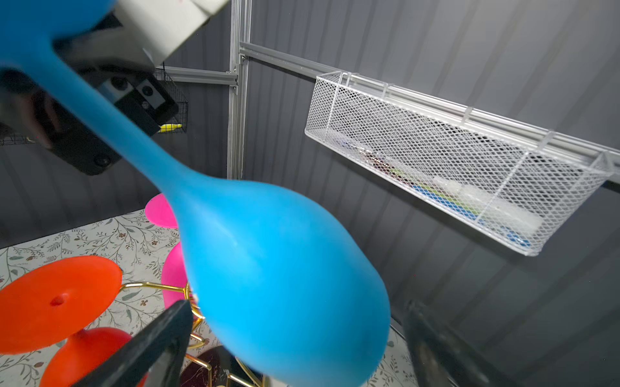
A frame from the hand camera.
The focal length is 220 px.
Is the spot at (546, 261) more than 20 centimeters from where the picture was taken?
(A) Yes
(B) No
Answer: A
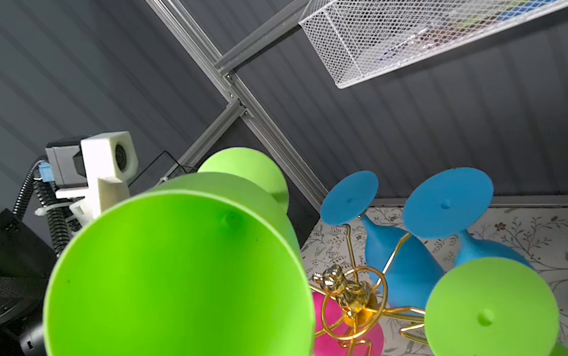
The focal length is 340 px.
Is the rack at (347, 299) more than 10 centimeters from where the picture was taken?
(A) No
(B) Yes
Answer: B
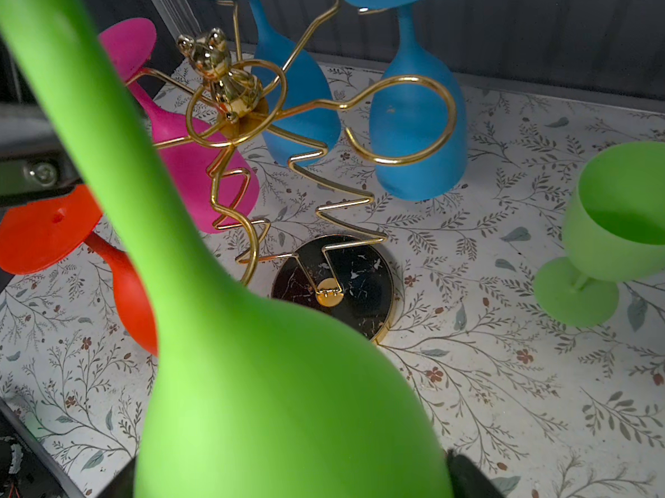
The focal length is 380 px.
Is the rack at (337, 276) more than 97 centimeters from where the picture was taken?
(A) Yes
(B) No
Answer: B
